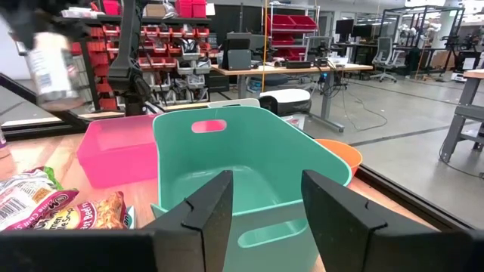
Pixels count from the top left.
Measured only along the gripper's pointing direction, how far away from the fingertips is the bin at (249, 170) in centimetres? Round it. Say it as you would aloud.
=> Thirty centimetres
